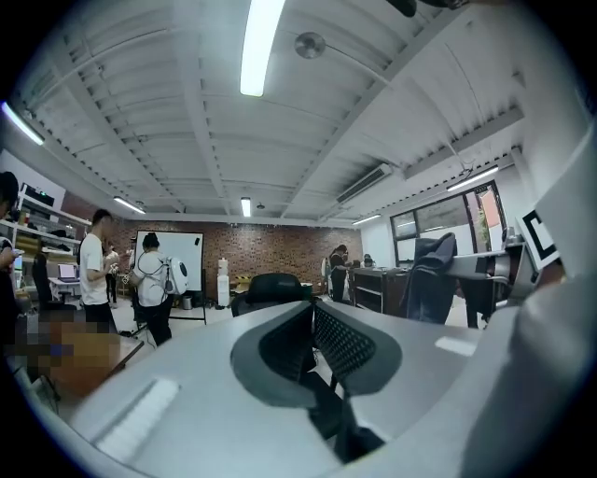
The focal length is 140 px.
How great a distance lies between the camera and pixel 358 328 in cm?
6.8

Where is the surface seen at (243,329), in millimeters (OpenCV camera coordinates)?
(-33, 55, 68)

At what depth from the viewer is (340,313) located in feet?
0.285

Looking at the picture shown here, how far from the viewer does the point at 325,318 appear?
3.67 inches

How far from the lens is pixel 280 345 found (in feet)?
0.238

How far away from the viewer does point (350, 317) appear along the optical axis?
0.079 metres

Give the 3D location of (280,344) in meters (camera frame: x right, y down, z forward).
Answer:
(-0.013, 0.068, 0.073)

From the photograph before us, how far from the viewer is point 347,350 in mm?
71

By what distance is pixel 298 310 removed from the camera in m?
0.094

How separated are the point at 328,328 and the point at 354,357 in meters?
0.027

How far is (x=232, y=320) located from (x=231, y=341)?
0.022 meters

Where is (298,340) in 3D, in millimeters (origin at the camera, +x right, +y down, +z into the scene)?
(-2, 78, 88)

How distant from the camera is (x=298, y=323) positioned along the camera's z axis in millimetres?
90

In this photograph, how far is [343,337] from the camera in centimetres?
7.5
